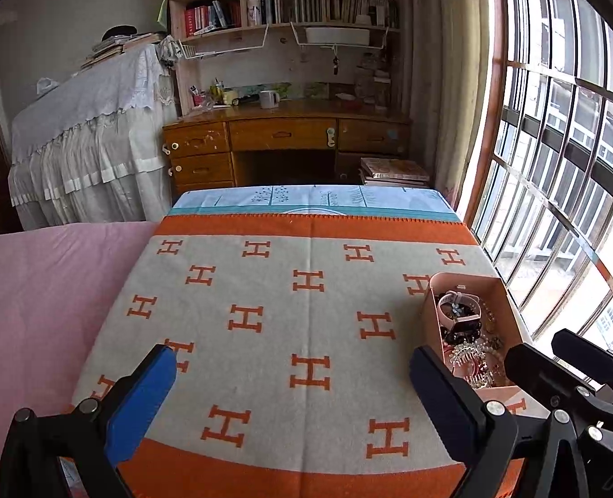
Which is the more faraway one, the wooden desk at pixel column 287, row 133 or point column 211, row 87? Given the wooden desk at pixel column 287, row 133 and point column 211, row 87, the farther one from the lens is point column 211, row 87.
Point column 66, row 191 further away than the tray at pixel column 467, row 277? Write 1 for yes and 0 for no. 1
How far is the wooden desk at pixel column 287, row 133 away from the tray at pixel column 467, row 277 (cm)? The straight-line distance between the wooden desk at pixel column 287, row 133 and the tray at pixel column 467, row 277 is 104.9 centimeters.
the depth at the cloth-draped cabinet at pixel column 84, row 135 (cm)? Looking through the camera, the cloth-draped cabinet at pixel column 84, row 135 is about 107.3 centimeters away.
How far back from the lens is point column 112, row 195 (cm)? Measured from the camera, point column 112, row 195 is 124.2 centimeters away.
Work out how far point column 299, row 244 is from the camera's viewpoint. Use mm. Measured from the camera, point column 299, row 244 is 484 millimeters away.
